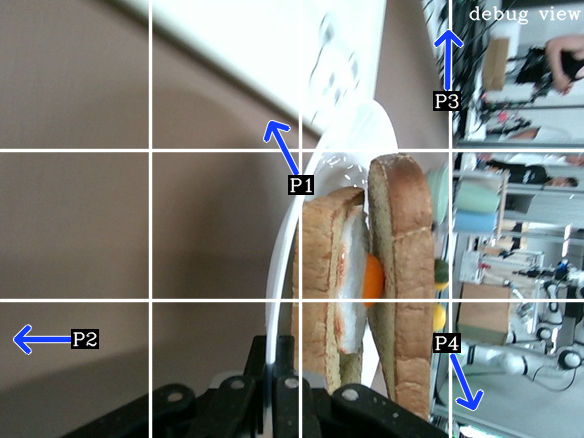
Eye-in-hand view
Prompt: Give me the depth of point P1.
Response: 26.3 cm

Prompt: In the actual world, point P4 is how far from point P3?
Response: 182.5 cm

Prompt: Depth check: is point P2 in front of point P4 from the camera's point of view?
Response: Yes

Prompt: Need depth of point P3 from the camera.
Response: 85.5 cm

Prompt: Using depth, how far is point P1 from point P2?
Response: 19.6 cm

